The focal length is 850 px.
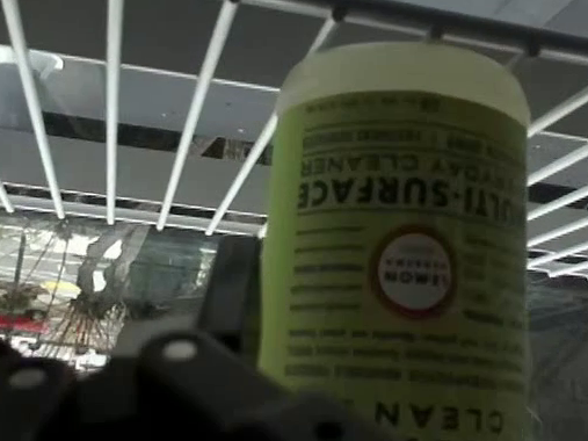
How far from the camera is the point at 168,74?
24.5 cm

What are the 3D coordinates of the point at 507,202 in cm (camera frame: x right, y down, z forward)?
(5.1, -0.4, 20.3)

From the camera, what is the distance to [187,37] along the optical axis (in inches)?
8.66

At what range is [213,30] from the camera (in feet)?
0.701

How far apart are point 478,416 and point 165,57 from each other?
0.123 meters

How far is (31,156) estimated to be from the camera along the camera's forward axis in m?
0.362

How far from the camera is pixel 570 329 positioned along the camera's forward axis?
1.866 feet

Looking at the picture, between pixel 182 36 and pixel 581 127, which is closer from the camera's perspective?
pixel 182 36

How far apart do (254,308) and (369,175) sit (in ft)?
0.202

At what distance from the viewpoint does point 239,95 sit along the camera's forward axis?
0.843 ft

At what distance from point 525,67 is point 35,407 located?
0.526 ft

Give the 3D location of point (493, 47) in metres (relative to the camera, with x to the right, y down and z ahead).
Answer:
(0.050, -0.044, 0.210)

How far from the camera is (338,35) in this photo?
0.697ft

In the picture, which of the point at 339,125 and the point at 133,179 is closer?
the point at 339,125

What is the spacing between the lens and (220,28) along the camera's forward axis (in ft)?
0.691

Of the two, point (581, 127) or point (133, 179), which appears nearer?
point (581, 127)

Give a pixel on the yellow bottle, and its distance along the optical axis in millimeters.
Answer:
[397,252], 190 millimeters
